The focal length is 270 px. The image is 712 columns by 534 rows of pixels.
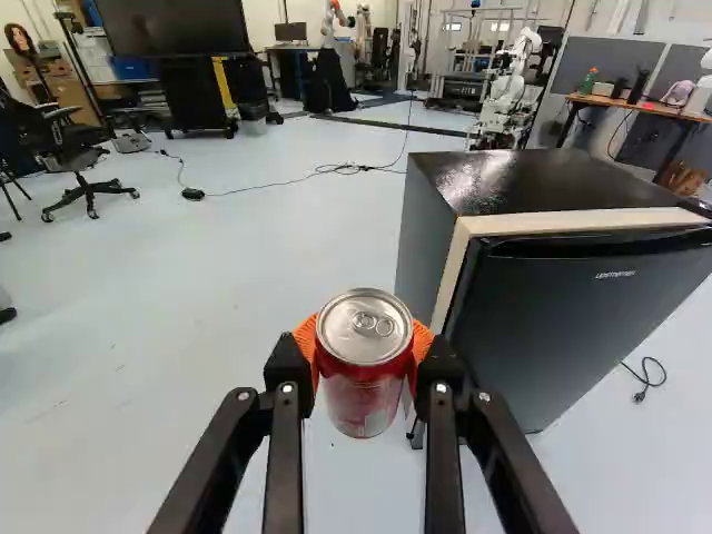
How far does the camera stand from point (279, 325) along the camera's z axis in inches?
48.15

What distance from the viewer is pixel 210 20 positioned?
2823mm

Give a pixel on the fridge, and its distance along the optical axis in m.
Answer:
[579,323], 0.487 m

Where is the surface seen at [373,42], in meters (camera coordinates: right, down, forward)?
(0.131, -6.306, 6.900)

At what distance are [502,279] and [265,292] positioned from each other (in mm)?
1234

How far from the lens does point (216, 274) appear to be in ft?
4.90

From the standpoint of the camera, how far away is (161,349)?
1.10 metres

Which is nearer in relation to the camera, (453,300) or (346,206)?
(453,300)

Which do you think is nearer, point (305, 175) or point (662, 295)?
point (662, 295)

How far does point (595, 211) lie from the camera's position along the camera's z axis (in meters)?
0.44

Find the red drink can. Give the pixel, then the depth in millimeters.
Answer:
(364,398), 172 millimeters

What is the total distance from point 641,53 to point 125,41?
5409 mm

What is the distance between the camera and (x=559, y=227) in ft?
1.31

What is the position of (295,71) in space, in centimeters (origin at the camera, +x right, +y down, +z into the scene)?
(-162.4, -468.1, 584.4)

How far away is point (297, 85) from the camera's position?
606.8 centimetres

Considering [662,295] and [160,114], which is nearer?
[662,295]

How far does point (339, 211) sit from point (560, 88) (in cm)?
286.5

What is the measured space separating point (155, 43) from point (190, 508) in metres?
4.68

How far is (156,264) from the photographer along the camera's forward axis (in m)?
1.55
